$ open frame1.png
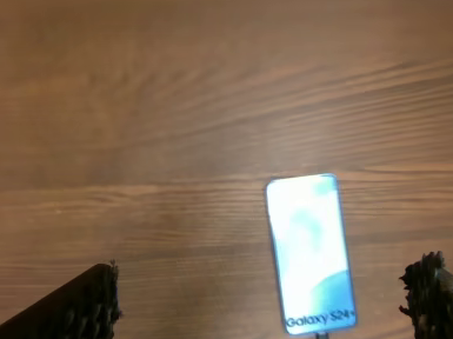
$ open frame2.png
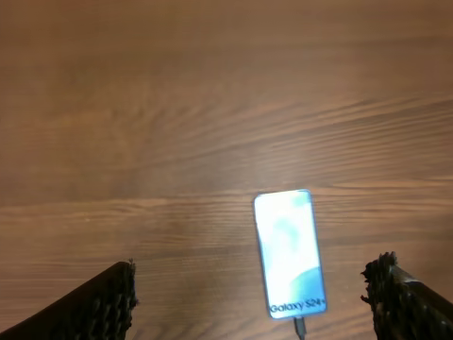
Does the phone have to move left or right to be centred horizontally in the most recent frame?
Left.

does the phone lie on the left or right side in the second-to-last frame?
Right.

